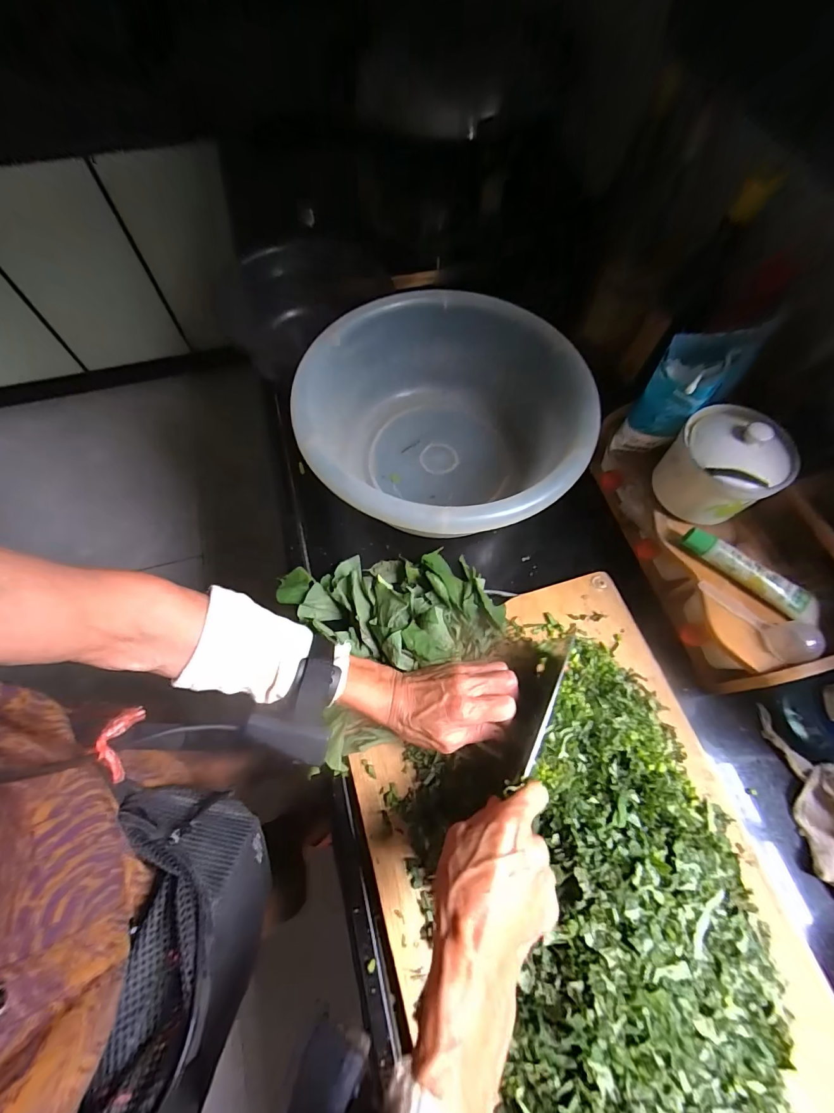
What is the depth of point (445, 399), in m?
0.441
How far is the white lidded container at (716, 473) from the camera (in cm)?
40.6
